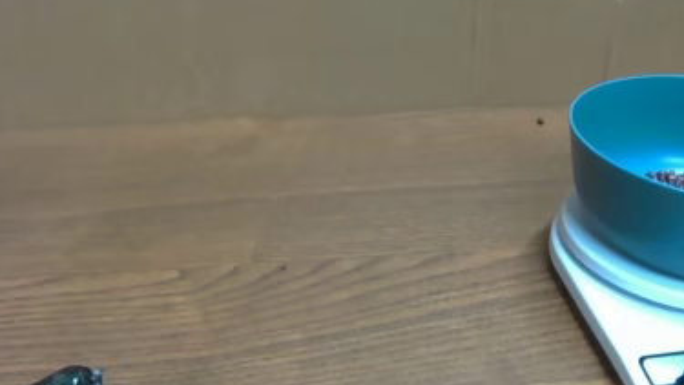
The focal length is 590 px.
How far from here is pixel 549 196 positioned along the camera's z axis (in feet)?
1.522

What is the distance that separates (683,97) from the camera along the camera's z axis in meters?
0.388

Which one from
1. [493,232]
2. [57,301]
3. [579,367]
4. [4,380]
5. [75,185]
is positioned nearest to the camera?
[579,367]

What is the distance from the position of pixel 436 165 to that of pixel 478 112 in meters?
0.127

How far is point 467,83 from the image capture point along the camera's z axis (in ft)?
2.013

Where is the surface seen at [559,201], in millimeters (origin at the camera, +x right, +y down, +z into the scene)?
(173, 7, 458)

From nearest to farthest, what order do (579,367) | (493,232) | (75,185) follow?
1. (579,367)
2. (493,232)
3. (75,185)

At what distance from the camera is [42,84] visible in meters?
0.612

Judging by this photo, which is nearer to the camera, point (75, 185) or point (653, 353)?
point (653, 353)

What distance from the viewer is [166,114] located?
628mm

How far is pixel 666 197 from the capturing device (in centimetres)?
27.3

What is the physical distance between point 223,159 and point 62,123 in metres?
0.200

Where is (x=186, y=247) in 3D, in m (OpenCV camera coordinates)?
(-0.109, 0.039, 0.434)

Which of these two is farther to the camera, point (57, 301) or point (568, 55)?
point (568, 55)

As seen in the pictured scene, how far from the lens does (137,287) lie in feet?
1.308

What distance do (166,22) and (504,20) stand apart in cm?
33.0

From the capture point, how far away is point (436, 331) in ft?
1.127

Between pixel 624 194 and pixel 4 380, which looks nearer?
pixel 624 194

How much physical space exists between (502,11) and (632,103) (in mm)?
226

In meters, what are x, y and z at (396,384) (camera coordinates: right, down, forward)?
(0.029, 0.101, 0.313)

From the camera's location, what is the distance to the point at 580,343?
1.071 ft

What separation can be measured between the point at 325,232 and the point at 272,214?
0.051 meters

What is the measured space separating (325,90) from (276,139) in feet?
0.263
